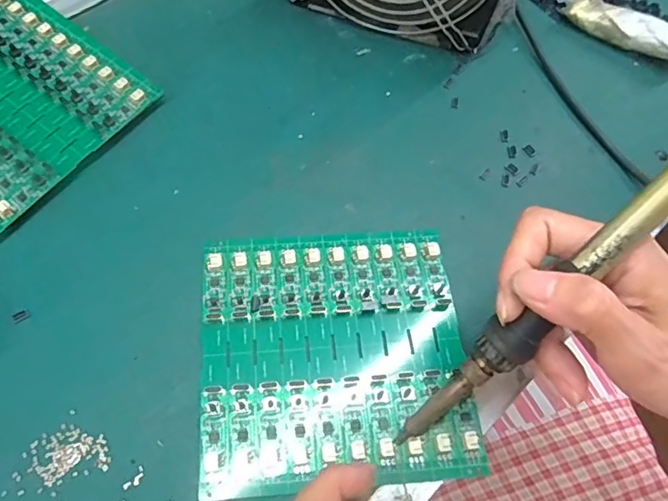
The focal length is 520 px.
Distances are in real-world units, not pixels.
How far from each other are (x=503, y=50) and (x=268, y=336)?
0.907ft

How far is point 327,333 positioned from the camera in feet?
0.950

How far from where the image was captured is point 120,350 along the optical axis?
278 millimetres

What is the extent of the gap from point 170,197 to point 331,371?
14.5cm

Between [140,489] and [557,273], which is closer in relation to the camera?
[557,273]

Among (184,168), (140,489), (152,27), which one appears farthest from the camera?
(152,27)

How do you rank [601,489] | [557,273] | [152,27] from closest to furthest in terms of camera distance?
[557,273]
[152,27]
[601,489]

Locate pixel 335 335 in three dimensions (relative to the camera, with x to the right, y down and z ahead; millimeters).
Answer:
(1, 46, 289)

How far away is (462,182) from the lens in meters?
0.341

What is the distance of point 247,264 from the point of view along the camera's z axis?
0.993 ft

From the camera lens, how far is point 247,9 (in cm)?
38.7

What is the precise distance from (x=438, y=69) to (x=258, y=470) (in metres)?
0.290

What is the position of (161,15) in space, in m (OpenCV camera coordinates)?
(-0.130, -0.177, 0.381)

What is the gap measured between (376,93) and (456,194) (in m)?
0.094

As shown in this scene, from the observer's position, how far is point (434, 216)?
1.078 ft

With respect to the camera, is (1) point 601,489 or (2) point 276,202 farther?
(1) point 601,489

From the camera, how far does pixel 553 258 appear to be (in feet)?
0.766

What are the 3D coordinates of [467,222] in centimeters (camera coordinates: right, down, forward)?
(8.3, -1.8, 33.0)

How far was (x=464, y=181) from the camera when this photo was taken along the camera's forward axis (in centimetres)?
34.1

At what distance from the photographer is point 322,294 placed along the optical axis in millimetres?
298

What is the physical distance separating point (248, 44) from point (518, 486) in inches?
16.10

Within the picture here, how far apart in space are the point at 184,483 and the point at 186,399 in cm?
3.9

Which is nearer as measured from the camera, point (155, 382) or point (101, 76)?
point (155, 382)
